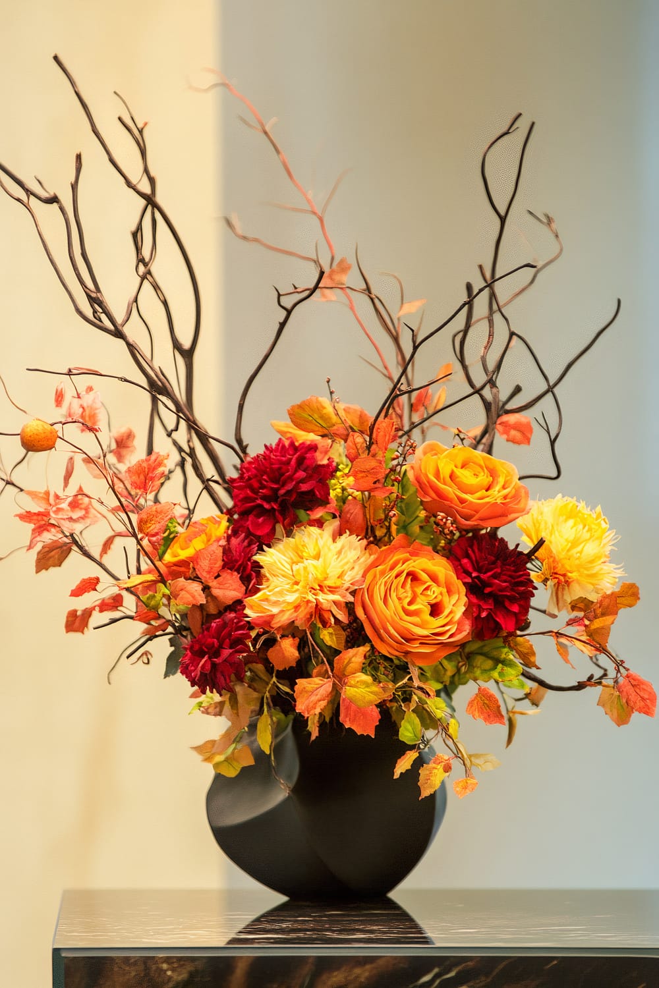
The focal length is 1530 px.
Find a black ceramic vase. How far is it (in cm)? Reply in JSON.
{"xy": [325, 815], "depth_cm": 138.5}
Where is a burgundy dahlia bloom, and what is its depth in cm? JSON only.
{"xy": [493, 583], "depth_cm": 132.6}
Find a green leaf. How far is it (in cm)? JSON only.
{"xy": [412, 514], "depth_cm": 139.5}
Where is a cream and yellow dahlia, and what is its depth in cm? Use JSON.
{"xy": [308, 578], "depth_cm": 129.6}
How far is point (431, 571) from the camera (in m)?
1.321
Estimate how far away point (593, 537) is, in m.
1.396
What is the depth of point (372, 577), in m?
1.313
